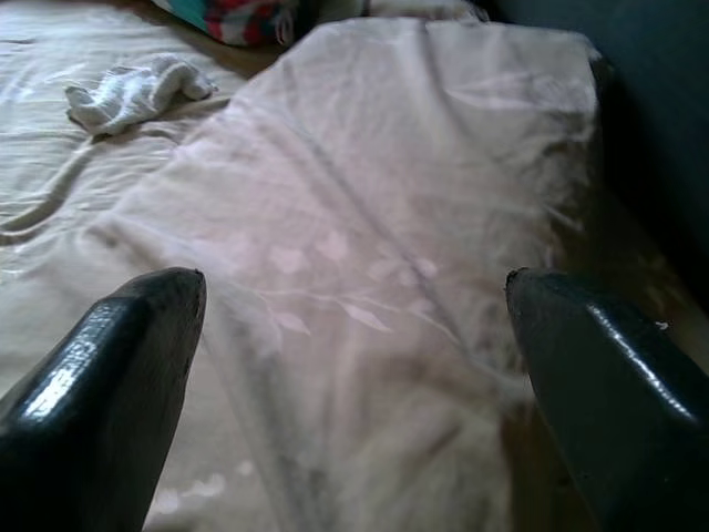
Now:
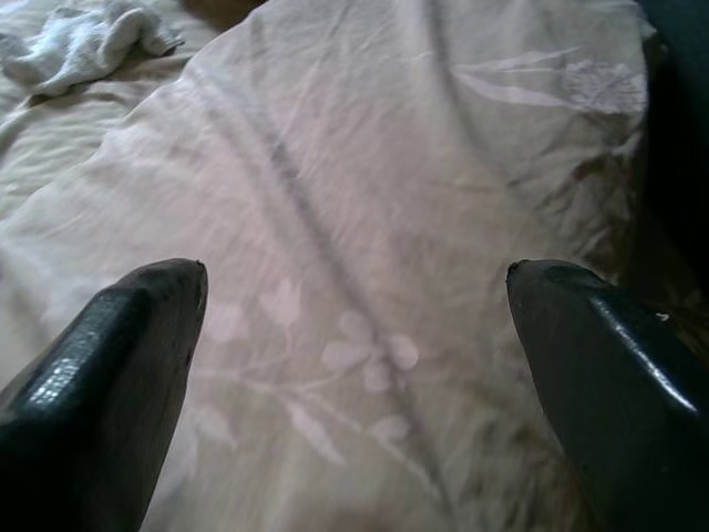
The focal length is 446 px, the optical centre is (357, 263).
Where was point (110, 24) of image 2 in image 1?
[158, 77]
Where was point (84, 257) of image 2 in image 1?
[178, 226]
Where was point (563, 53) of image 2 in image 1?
[530, 73]
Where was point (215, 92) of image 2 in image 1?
[263, 113]
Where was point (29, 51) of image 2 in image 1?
[93, 100]
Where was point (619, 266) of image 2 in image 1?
[582, 215]
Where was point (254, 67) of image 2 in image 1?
[288, 96]
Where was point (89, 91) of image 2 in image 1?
[142, 129]
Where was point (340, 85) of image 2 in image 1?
[359, 105]
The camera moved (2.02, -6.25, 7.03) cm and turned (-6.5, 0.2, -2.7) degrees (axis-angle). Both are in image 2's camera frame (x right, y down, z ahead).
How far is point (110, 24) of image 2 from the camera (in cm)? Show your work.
In image 1: (158, 77)
Lens distortion: small
Without the rotation = (158, 77) rotated by (6.5, -0.2, 2.7) degrees = (155, 4)
Disparity in x = 155 - 110 = 45 px
Pixels from centre = 155 - 357 = -202 px
Depth = (focal length * move right - pixels from centre * move ahead) / disparity = (446 * 2.02 - (-202) * 7.03) / 45 = (900.92 - (-1420.06)) / 45 = 2320.98 / 45 = 51.6 cm
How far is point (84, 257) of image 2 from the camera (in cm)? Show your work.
In image 1: (178, 226)
Lens distortion: small
Without the rotation = (178, 226) rotated by (6.5, -0.2, 2.7) degrees = (176, 166)
Disparity in x = 176 - 84 = 92 px
Pixels from centre = 176 - 357 = -181 px
Depth = (focal length * move right - pixels from centre * move ahead) / disparity = (446 * 2.02 - (-181) * 7.03) / 92 = (900.92 - (-1272.43)) / 92 = 2173.35 / 92 = 23.6 cm
